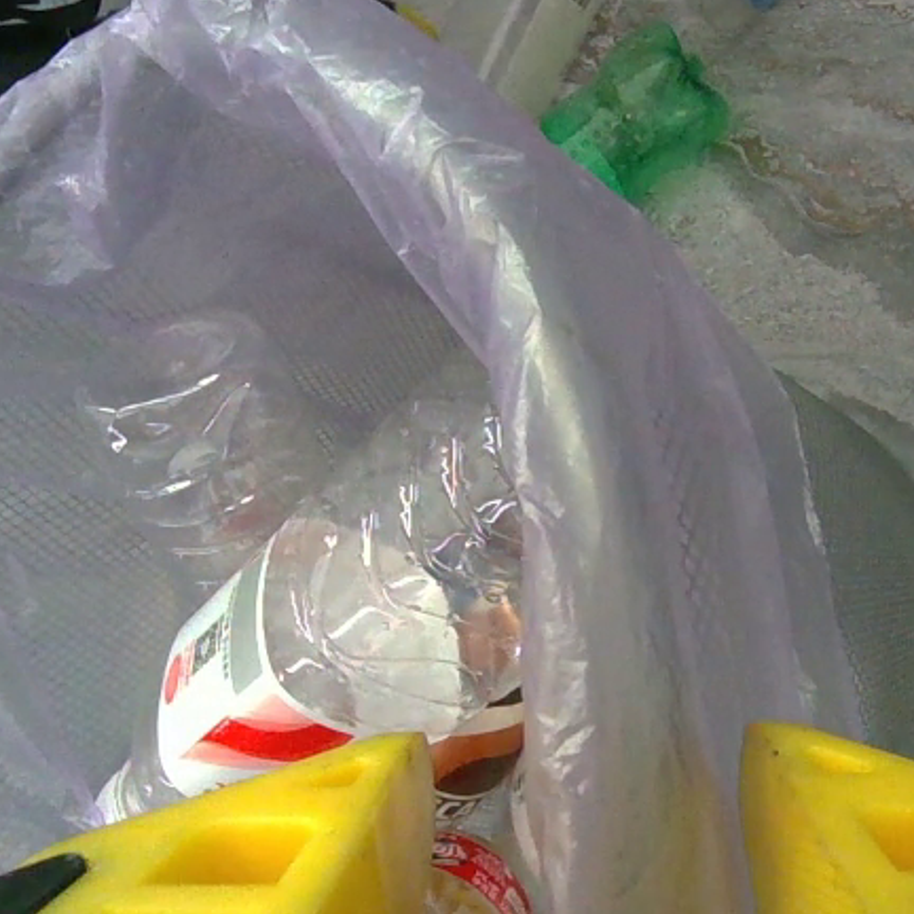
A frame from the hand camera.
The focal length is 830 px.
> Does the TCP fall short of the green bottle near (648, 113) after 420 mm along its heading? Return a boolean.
false
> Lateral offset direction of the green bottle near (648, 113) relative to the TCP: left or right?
right
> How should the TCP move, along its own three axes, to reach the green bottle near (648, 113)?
31 mm right; 53 mm up; 327 mm forward
